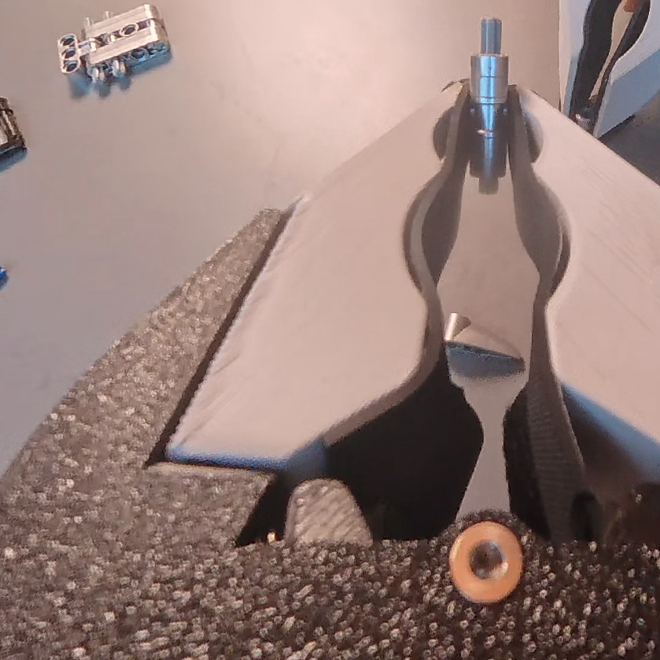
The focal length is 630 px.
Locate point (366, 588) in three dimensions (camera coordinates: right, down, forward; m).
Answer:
(0.004, 0.019, 0.058)

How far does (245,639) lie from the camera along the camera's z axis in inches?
2.30

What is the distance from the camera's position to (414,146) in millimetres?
107

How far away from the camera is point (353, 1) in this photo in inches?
9.61

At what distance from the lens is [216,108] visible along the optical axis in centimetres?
24.5

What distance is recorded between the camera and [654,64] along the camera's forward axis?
0.509 ft

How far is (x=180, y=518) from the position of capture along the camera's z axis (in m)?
0.071

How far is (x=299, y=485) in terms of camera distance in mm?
72

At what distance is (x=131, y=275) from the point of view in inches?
8.99

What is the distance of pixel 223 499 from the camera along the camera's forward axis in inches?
2.80
